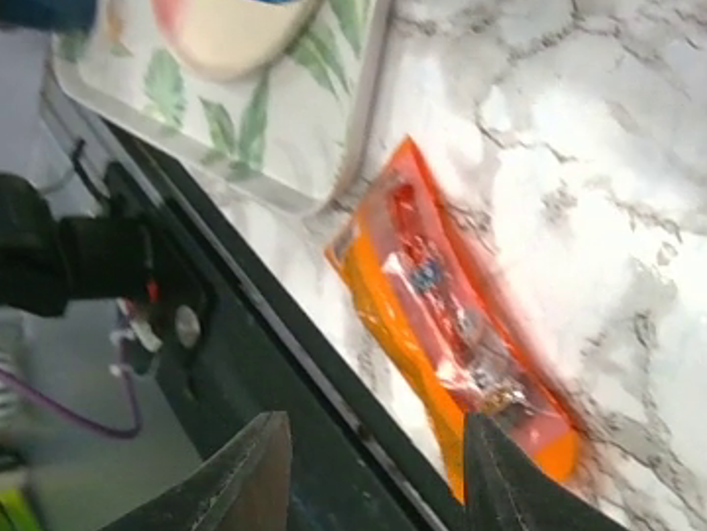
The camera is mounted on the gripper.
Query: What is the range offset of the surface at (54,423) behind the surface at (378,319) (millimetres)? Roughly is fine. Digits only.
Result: 466
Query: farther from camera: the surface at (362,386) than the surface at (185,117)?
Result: no
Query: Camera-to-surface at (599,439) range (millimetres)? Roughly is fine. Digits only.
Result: 290
